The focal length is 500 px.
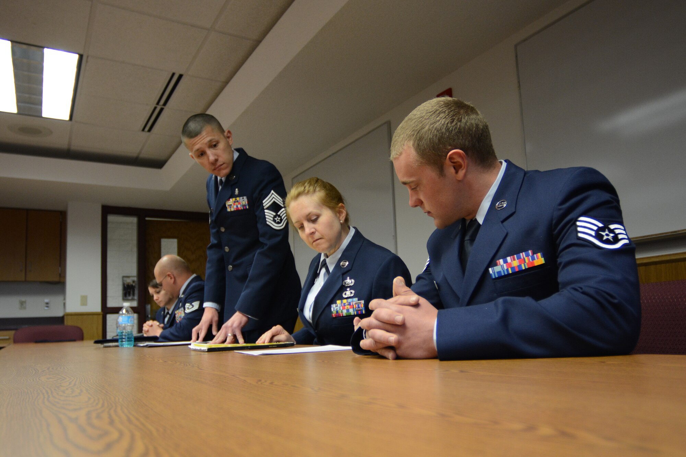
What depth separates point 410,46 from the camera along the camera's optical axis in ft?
10.4

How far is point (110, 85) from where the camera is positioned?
418 cm

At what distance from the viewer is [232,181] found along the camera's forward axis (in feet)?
7.04

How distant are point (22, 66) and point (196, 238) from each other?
380cm

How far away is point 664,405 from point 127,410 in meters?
0.48

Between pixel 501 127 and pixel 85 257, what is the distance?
5.56 m

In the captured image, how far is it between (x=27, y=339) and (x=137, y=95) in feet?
7.93

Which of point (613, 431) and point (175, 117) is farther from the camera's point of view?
point (175, 117)

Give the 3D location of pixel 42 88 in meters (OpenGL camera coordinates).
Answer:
(-2.53, 1.18, -4.20)

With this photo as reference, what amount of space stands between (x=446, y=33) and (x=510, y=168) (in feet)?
7.13

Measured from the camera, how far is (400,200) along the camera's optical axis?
3.98 m

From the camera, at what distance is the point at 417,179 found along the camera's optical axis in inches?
47.2

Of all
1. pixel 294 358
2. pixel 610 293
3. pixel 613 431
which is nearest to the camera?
pixel 613 431

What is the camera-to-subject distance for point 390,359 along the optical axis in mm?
922

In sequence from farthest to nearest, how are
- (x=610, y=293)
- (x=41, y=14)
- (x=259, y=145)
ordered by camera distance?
(x=259, y=145) > (x=41, y=14) > (x=610, y=293)

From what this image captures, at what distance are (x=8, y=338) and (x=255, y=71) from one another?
16.1 ft

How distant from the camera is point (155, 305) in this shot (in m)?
7.01

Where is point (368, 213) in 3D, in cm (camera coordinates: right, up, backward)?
(23, 13, -437)

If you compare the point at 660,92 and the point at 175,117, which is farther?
the point at 175,117

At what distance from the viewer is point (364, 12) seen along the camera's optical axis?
9.07 feet

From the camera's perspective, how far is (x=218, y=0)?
10.5ft

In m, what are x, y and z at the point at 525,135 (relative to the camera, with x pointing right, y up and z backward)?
(1.10, 0.56, -2.99)

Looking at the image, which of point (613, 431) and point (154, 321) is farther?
point (154, 321)
